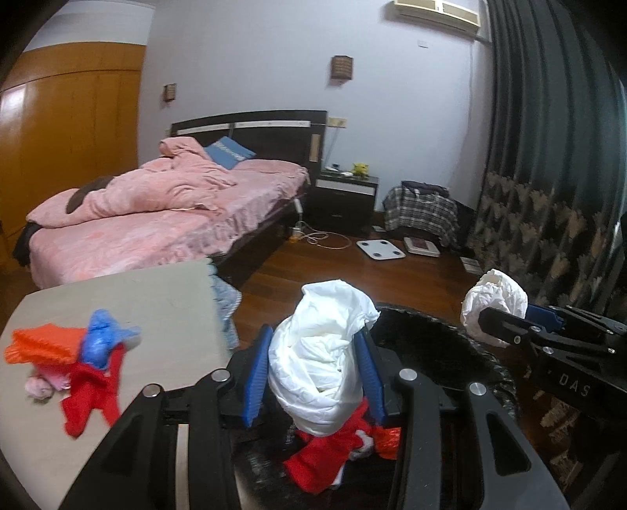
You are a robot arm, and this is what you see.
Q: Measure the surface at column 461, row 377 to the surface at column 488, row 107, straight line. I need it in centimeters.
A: roughly 235.9 cm
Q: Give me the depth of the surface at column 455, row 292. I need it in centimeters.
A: 132.9 cm.
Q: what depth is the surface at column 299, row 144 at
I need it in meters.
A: Somewhere near 1.974 m.
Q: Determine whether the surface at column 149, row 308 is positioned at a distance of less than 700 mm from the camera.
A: Yep.
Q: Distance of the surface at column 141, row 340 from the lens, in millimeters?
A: It's about 272 mm away.
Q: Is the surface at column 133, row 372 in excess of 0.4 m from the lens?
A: Nope.
